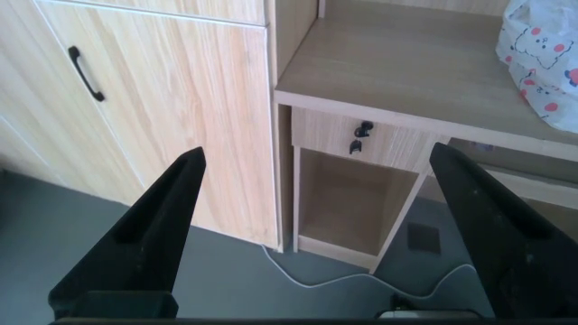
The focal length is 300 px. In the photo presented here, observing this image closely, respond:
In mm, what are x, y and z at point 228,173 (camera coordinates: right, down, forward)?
(-153, 11, 776)

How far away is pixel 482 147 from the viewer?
1.780 feet

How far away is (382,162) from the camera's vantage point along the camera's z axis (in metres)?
0.611

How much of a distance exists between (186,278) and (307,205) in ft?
1.640

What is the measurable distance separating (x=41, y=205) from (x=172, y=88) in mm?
1076

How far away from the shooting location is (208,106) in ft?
2.021

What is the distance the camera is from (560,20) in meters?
0.436

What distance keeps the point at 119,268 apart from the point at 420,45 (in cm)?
72.4

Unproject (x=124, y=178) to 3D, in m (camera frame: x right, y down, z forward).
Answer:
(-0.540, 0.028, 0.978)

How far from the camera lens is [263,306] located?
99.0cm

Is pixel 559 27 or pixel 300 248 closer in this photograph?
pixel 559 27

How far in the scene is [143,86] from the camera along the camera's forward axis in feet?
2.055

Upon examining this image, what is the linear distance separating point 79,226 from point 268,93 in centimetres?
108.7

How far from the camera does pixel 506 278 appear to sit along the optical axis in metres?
0.084

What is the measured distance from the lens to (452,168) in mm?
115

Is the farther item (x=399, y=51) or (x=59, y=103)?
(x=59, y=103)

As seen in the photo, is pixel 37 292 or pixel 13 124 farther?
pixel 37 292
